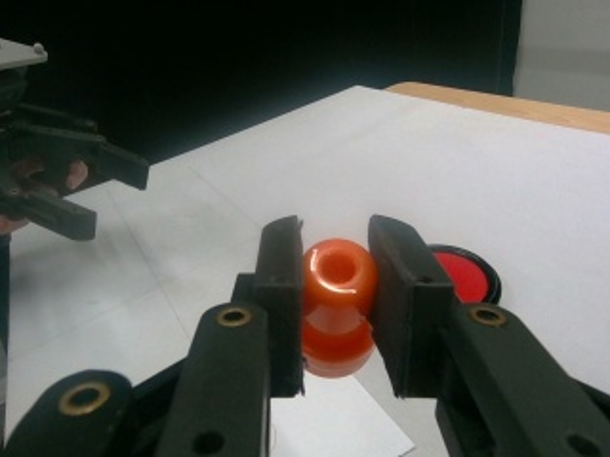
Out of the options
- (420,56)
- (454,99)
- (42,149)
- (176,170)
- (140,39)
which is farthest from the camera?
(420,56)

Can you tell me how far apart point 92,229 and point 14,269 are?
0.179m

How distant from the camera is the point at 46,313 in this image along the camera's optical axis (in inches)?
12.03

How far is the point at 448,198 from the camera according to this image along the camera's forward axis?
1.095 feet

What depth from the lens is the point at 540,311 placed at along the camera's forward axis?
0.742ft

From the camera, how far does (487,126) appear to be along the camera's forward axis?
0.434 meters

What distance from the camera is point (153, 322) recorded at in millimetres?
278

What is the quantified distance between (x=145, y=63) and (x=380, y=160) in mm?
451

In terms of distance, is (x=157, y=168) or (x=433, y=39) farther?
(x=433, y=39)

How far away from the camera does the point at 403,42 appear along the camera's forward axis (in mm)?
1011

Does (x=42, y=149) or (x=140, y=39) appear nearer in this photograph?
(x=42, y=149)

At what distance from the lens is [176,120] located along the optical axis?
0.709 m

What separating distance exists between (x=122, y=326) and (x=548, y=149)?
14.91 inches

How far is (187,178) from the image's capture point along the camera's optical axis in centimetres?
46.4

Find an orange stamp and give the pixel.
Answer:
[338,286]

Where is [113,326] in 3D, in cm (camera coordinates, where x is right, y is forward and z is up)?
(-13.1, 28.1, -6.7)

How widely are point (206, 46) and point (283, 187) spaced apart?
0.433m

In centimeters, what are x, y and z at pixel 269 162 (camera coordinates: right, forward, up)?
(-3.9, 45.6, 7.2)
